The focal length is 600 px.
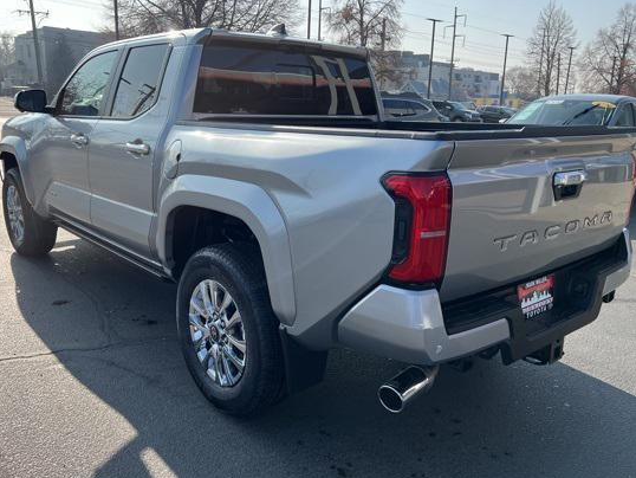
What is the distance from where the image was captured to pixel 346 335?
2454 mm

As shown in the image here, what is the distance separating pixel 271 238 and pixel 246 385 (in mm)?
795

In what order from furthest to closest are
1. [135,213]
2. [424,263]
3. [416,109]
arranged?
[416,109] → [135,213] → [424,263]

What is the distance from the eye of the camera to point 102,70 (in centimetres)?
454

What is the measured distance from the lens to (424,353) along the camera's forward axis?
2.24 m

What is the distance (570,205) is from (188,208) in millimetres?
2002

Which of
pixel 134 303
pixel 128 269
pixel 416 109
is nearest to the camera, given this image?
pixel 134 303

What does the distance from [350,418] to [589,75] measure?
181 feet

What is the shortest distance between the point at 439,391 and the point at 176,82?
7.91ft

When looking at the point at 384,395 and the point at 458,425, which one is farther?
the point at 458,425

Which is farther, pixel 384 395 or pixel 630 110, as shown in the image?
pixel 630 110

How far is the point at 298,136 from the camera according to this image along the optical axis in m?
2.63

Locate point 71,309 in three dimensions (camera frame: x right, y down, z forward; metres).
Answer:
(-1.89, 0.54, 4.62)

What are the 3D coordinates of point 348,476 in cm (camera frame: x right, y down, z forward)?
(14, 107, 273)

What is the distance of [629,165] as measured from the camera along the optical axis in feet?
10.5

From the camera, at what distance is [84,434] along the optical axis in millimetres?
2977

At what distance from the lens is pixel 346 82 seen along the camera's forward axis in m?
4.59

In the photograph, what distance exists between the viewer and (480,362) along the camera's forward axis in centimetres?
394

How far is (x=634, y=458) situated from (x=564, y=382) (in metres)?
0.77

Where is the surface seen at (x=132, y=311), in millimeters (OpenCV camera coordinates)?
(-1428, 560, 4642)

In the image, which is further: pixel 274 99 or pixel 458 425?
pixel 274 99

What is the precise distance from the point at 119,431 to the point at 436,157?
6.82ft

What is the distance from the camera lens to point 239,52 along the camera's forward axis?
12.6 feet
